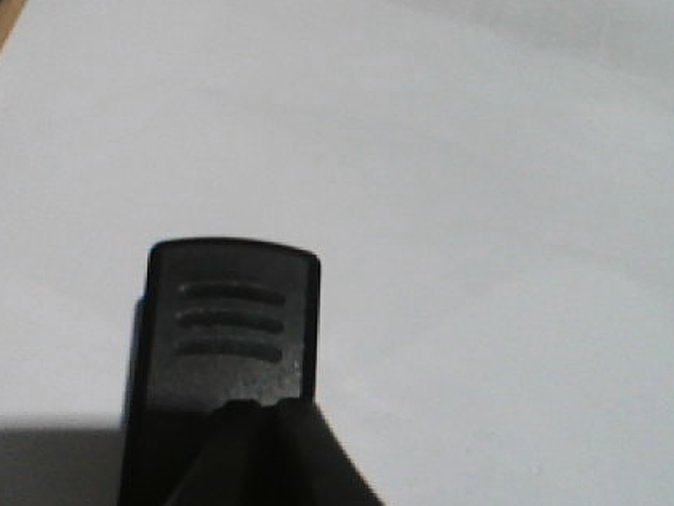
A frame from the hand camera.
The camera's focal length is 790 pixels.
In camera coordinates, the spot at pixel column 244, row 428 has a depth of 10.6 cm.
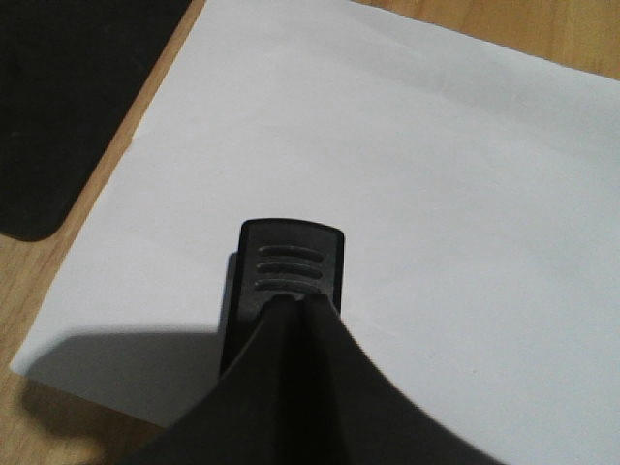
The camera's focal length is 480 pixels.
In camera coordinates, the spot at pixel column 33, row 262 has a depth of 19.8 cm.
